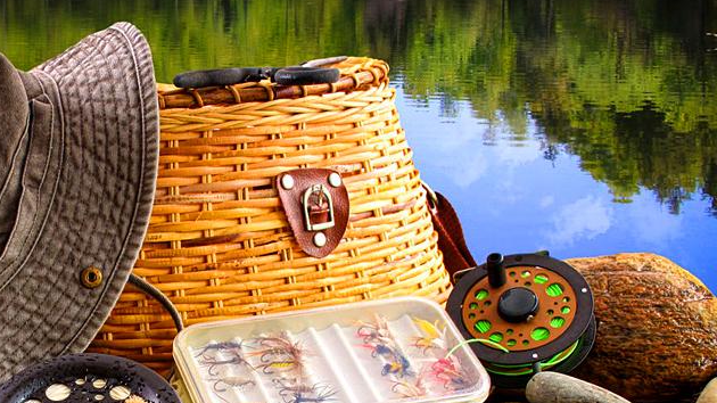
Measured from the camera, the wicker creel basket at pixel (248, 219) is 35.9 inches away.
The depth of the plastic fly box at pixel (327, 386) is 34.1 inches.
